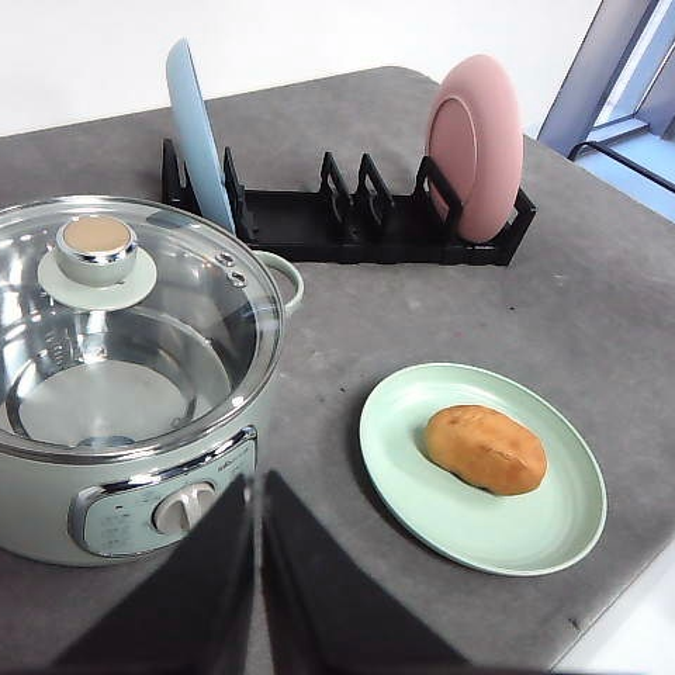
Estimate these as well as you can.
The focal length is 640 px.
The potato near (485, 447) is approximately 6.4 cm in width.
From the pink plate near (477, 148) to the black dish rack near (360, 232) it is 15.1 cm.
Checking the blue plate near (194, 132) against the black dish rack near (360, 232), the farther from the camera turns out to be the black dish rack.
Of the pink plate near (477, 148) and the steamer near (9, 463), the more distant from the viewpoint is the pink plate.
